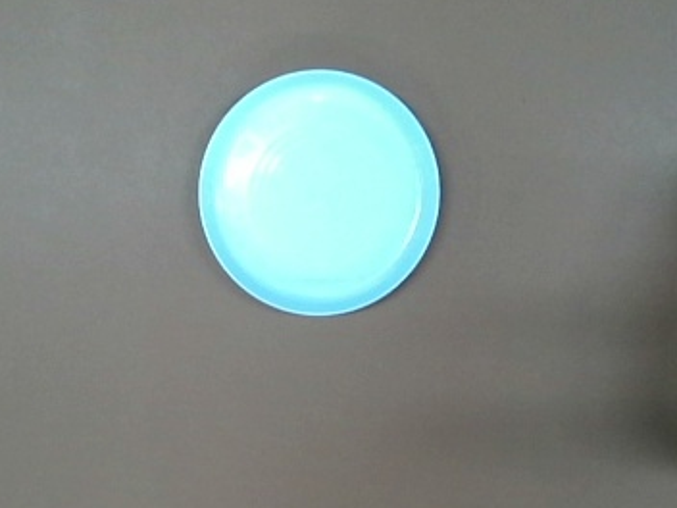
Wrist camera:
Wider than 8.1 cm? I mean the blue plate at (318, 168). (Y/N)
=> Y
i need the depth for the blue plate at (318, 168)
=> Around 0.580 m.
